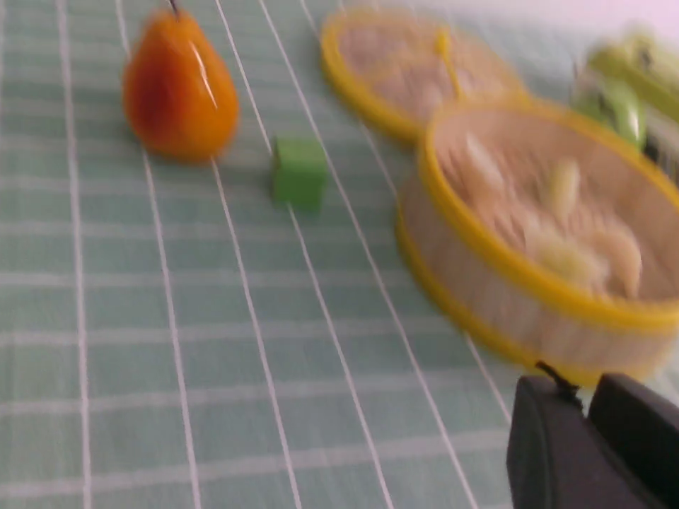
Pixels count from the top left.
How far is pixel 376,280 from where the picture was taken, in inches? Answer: That's 18.0 inches.
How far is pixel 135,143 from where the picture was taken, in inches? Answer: That's 18.8 inches.
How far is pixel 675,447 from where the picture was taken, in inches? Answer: That's 3.7 inches.
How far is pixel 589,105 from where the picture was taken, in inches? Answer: That's 25.2 inches.
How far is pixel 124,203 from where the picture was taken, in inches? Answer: That's 16.9 inches.
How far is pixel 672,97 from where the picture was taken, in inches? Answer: That's 24.1 inches.
